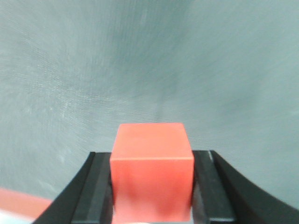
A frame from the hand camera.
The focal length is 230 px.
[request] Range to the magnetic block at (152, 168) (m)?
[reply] Roughly 0.093 m from the viewpoint.
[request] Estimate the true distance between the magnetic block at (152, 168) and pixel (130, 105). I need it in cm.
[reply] Just about 11.4 cm.
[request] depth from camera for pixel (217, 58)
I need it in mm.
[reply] Around 189 mm.
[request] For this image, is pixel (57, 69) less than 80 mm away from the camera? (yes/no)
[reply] no
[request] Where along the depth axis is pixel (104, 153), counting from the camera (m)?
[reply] Its depth is about 0.110 m.
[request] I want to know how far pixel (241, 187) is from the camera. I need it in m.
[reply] It's roughly 0.083 m from the lens.
